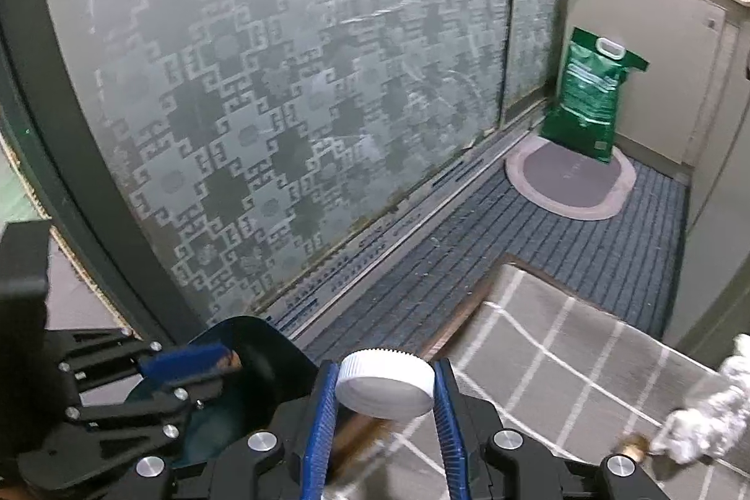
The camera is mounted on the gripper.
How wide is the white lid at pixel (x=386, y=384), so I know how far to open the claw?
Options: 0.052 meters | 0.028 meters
0.028 meters
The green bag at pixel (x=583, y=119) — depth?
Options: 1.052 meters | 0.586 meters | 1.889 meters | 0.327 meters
1.052 meters
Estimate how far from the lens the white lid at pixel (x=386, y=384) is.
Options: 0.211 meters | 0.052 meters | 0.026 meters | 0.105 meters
0.105 meters
